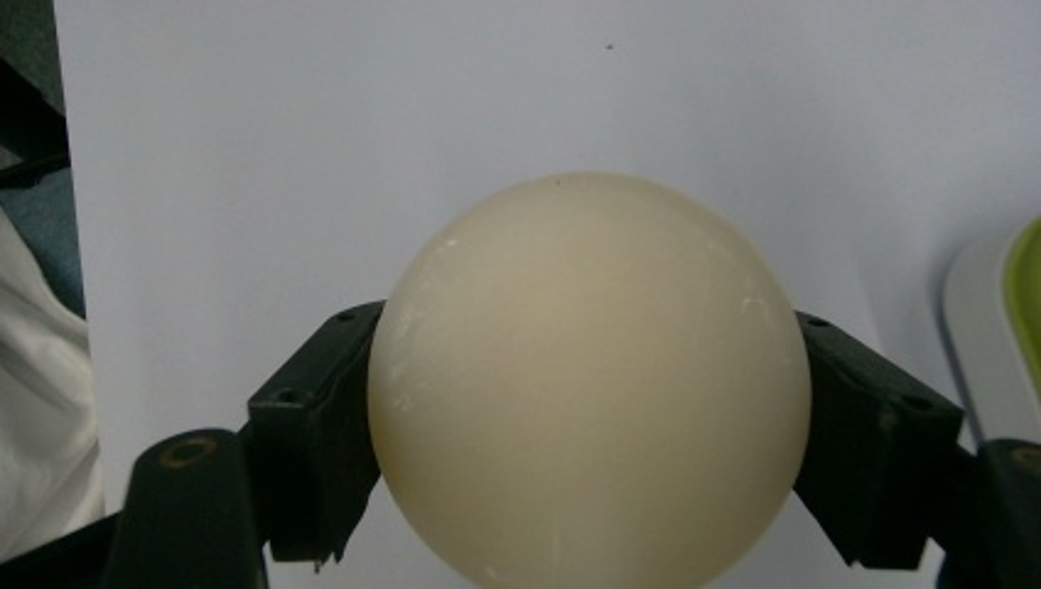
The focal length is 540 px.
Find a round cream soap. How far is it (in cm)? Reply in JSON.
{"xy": [590, 374], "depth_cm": 6.8}
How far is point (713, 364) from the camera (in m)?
0.069
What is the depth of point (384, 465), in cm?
7.6
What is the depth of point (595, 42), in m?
0.164
